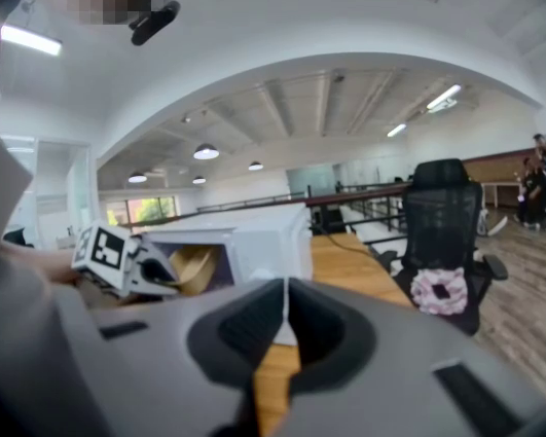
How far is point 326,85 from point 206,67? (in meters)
2.831 meters or so.

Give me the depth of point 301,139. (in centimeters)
485.1 centimeters from the camera.

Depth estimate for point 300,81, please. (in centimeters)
About 257.4 centimeters.

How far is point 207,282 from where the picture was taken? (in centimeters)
Estimated at 32.8 centimeters.

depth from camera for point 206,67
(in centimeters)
103.2 centimeters or so.

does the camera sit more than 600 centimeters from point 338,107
Nope

